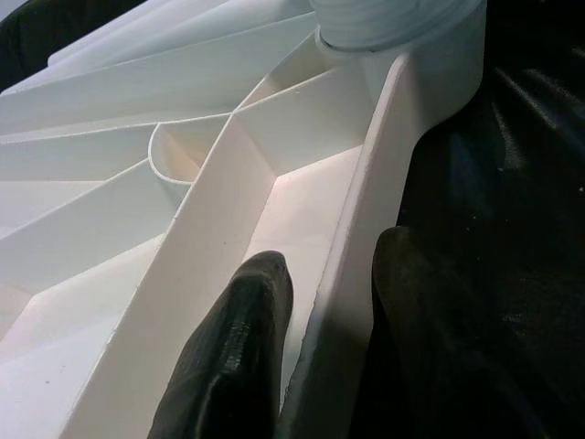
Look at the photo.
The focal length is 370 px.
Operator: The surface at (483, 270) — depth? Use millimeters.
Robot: 99 millimeters
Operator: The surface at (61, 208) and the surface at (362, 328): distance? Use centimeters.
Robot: 15.2 centimeters
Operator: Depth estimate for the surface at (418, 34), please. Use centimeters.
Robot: 11.7 centimeters
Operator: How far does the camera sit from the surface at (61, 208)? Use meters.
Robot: 0.172 meters
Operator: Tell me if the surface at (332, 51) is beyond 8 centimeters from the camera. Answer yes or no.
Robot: yes
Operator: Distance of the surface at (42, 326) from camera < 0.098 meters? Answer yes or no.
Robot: no
